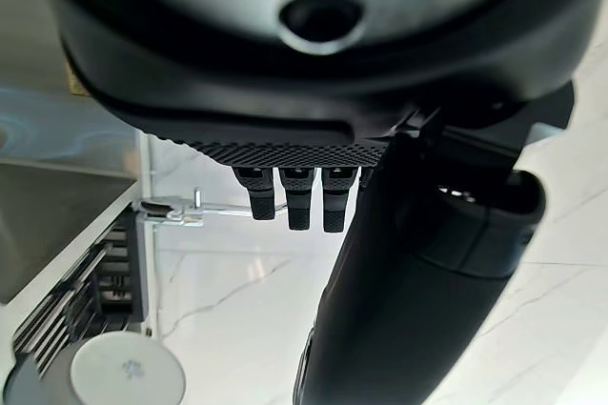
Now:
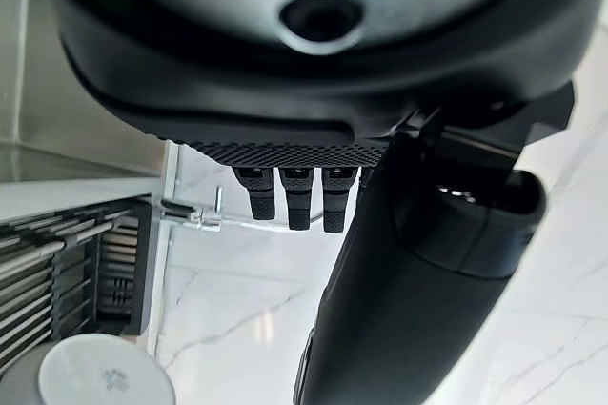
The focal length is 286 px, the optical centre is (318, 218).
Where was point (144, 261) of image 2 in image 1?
[136, 260]
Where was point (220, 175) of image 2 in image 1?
[196, 161]
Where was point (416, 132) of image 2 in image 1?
on the gripper
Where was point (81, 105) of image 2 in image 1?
[40, 111]
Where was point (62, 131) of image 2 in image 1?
[27, 141]
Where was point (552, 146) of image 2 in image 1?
hidden
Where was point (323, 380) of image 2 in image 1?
on the gripper
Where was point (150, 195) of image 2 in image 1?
[131, 202]
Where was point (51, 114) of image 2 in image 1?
[12, 124]
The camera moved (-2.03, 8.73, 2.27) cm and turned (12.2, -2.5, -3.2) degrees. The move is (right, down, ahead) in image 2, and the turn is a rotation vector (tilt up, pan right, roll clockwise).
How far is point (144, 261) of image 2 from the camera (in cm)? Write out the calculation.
In image 1: (136, 260)
Lens distortion: small
Corrected for the turn = (136, 260) rotated by (-12.2, 2.5, 3.2) degrees = (141, 313)
Shift in y = 313 - 261 = 52 px
Pixels from centre = 313 - 218 = 95 px
Depth = (focal length * move down - pixels from centre * move ahead) / shift = (286 * 8.73 - 95 * 2.27) / 52 = (2496.78 - 215.65) / 52 = 2281.13 / 52 = 43.9 cm
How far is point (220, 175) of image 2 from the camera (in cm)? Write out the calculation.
In image 1: (196, 161)
Lens distortion: small
Corrected for the turn = (196, 161) rotated by (-12.2, 2.5, 3.2) degrees = (214, 217)
Shift in y = 217 - 175 = 42 px
Pixels from centre = 217 - 218 = -1 px
Depth = (focal length * move down - pixels from centre * move ahead) / shift = (286 * 8.73 - (-1) * 2.27) / 42 = (2496.78 - (-2.27)) / 42 = 2499.05 / 42 = 59.5 cm
